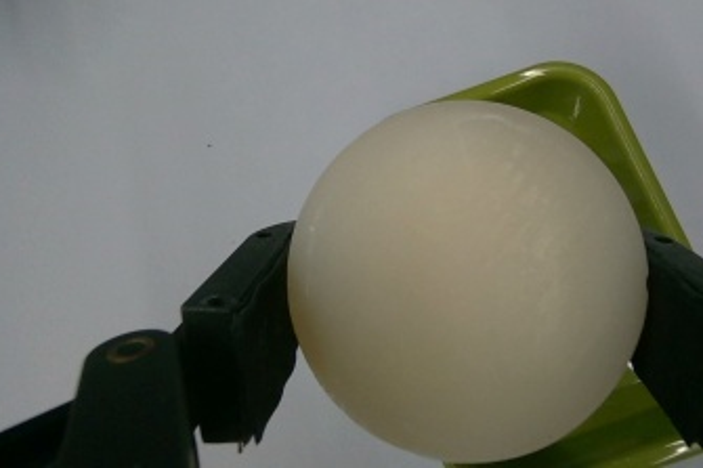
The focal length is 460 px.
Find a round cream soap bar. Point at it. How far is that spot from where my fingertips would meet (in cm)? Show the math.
Where the fingertips would meet: at (446, 242), depth ≈ 11.2 cm
Round cream soap bar: at (469, 259), depth ≈ 7.4 cm
Forward = object depth - fingertip depth = 7.4 - 11.2 = -3.8 cm
Right of the fingertips ≈ 0.1 cm
Down from the fingertips ≈ 0.0 cm
Distance = sqrt(forward^2 + right^2 + down^2) = sqrt((-3.8)^2 + 0.1^2 + 0.0^2) = 3.8 cm
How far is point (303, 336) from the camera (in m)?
0.08
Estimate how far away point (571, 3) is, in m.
0.20
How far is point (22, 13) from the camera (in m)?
0.24
